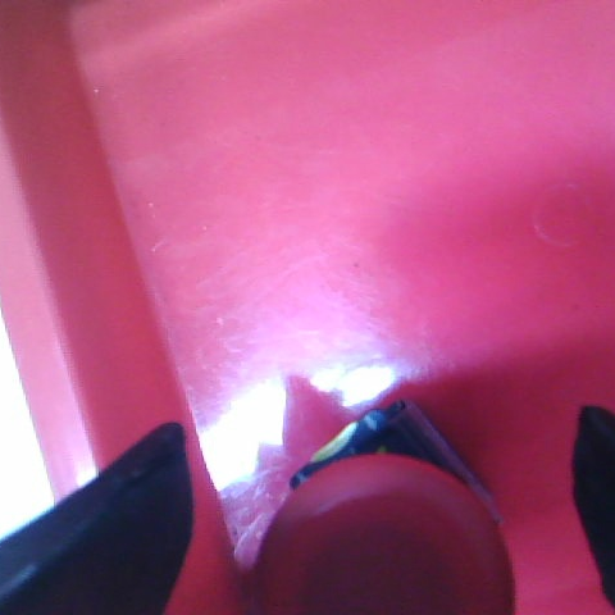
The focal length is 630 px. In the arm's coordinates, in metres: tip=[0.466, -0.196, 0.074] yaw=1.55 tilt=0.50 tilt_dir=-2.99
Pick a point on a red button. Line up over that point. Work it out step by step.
Red button: at (381, 545)
Where the gripper would land: (392, 466)
Gap right in the picture ≈ 0.001 m
Gap up in the picture ≈ -0.006 m
Picture right, in the arm's axes = (cos(yaw), sin(yaw)) = (cos(1.55), sin(1.55)) = (0.021, 1.000)
Picture up, in the arm's axes = (-sin(yaw), cos(yaw)) = (-1.000, 0.021)
Move = gap right × picture right + gap up × picture up = 0.001 × (0.021, 1.000) + (-0.006) × (-1.000, 0.021) = (0.006, 0.001) m
Target = tip + move = (0.466, -0.196) + (0.006, 0.001) = (0.472, -0.195) m
Length of the move = √(0.006² + 0.001²) = 0.006 m
Lined up already (within 0.02 m)? 0.006 < 0.02, so yes
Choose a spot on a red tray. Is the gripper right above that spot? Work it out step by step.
Red tray: at (419, 194)
Where the gripper would land: (392, 466)
Gap right in the picture ≈ 0.005 m
Gap up in the picture ≈ 0.065 m
Picture right, in the arm's axes = (cos(yaw), sin(yaw)) = (cos(1.55), sin(1.55)) = (0.021, 1.000)
Picture up, in the arm's axes = (-sin(yaw), cos(yaw)) = (-1.000, 0.021)
Move = gap right × picture right + gap up × picture up = 0.005 × (0.021, 1.000) + 0.065 × (-1.000, 0.021) = (-0.065, 0.006) m
Target = tip + move = (0.466, -0.196) + (-0.065, 0.006) = (0.401, -0.190) m
Length of the move = √((-0.065)² + 0.006²) = 0.065 m
Lined up (within 0.02 m)? 0.065 ≥ 0.02, so no
